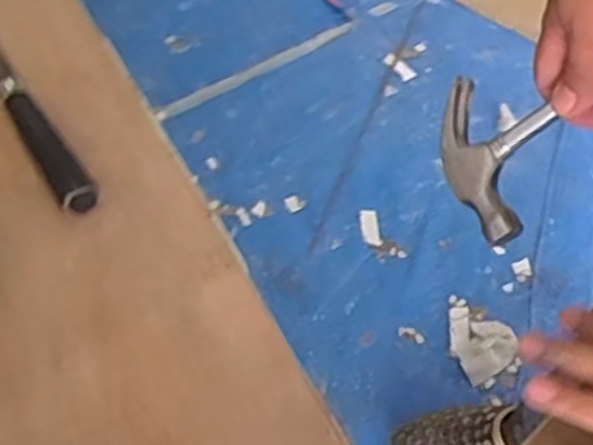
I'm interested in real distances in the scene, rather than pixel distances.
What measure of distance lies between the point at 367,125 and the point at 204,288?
3.039ft

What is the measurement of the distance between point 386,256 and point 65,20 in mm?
706

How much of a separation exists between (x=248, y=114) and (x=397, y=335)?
1.565 ft

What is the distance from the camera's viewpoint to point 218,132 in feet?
4.540

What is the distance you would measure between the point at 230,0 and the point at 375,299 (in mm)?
688

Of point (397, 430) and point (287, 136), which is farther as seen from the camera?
point (287, 136)

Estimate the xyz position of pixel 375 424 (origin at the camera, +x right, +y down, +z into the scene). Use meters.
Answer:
(0.106, 0.269, 1.100)

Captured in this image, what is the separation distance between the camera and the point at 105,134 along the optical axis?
1.888ft

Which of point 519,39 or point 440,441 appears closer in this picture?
point 440,441

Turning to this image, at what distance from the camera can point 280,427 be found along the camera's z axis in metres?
0.454

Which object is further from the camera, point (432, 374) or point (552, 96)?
point (432, 374)

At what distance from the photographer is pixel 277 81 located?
57.13 inches

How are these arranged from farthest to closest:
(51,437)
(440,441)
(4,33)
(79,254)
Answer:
1. (440,441)
2. (4,33)
3. (79,254)
4. (51,437)

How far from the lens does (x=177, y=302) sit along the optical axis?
1.625 ft

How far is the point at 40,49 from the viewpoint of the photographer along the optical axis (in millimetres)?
617

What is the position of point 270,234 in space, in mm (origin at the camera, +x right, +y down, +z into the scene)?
(-39, 18, 1271)

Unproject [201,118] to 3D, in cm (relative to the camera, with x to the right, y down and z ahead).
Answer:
(-15.8, -17.5, 139.8)

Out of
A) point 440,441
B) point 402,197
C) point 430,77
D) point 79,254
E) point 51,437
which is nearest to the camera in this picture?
point 51,437

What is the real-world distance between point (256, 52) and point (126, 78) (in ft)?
2.945

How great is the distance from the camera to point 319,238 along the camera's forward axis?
49.66 inches

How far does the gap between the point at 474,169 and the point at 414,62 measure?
101.5cm

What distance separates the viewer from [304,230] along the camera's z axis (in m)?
1.271

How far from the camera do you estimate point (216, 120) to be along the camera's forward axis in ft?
4.585
